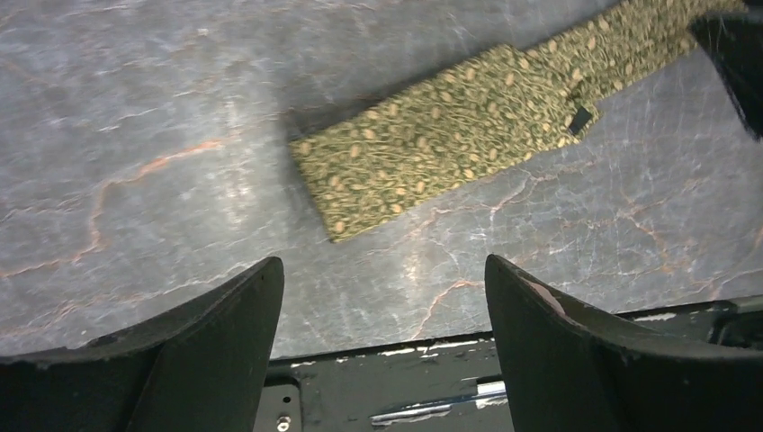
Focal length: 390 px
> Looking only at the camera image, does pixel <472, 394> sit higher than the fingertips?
No
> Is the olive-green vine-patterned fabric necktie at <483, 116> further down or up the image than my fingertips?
Up
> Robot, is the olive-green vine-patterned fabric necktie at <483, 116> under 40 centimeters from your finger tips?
Yes
